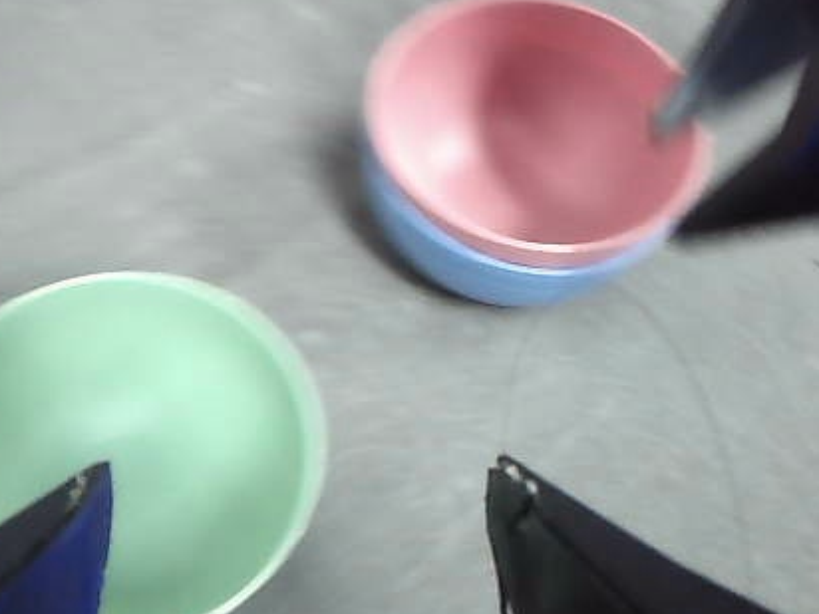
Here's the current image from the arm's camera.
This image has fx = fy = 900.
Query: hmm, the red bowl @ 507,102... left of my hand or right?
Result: right
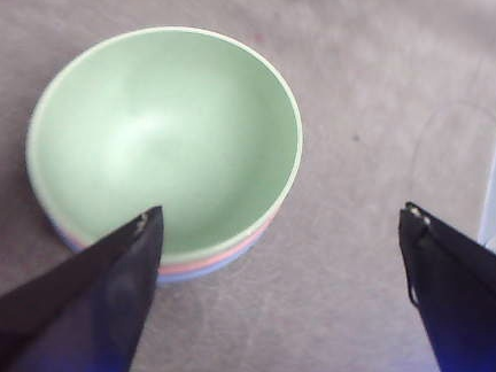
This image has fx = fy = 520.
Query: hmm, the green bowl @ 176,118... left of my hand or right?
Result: left
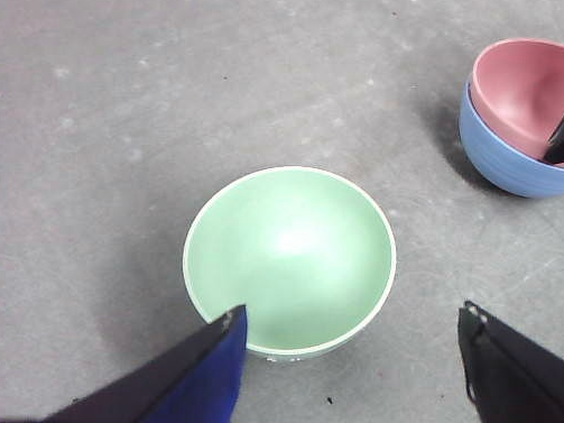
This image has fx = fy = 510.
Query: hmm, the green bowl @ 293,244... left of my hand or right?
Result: left
